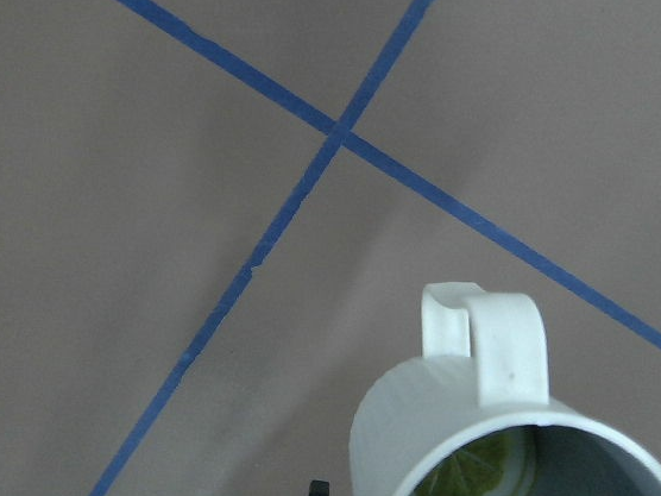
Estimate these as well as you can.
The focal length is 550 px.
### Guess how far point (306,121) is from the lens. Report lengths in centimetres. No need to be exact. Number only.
32

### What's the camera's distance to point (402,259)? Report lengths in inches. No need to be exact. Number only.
14

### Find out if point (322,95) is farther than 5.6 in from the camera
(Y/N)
Y

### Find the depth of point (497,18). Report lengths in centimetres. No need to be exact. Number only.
31

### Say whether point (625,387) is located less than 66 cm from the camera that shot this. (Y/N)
Y

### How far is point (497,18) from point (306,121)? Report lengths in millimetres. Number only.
121

